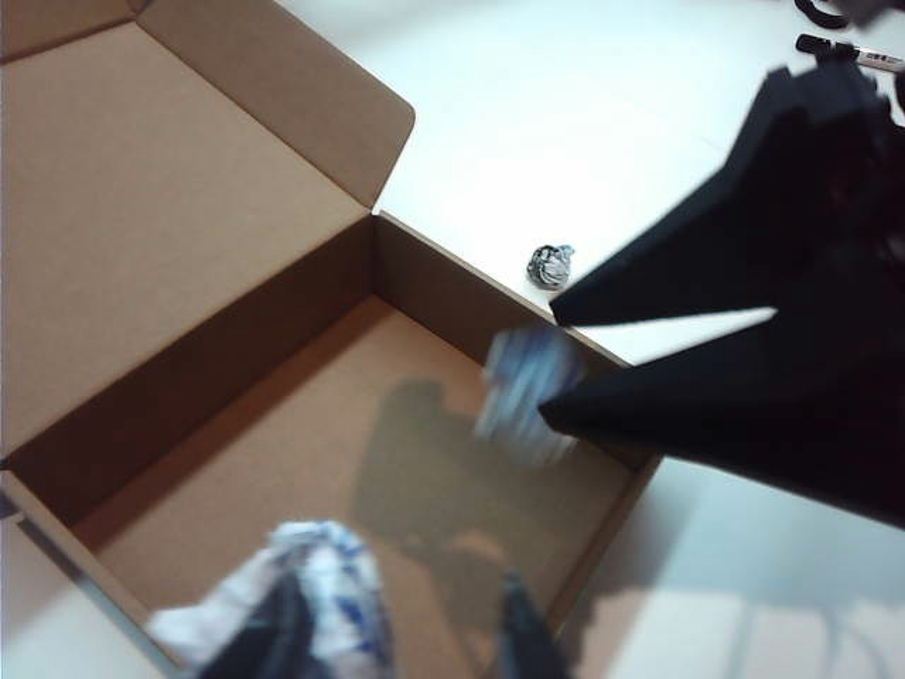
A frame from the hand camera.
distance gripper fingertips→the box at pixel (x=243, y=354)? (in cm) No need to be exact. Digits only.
24
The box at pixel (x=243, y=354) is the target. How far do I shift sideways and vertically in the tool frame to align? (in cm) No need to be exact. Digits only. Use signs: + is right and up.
-10, -8
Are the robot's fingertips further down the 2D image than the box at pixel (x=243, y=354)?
yes
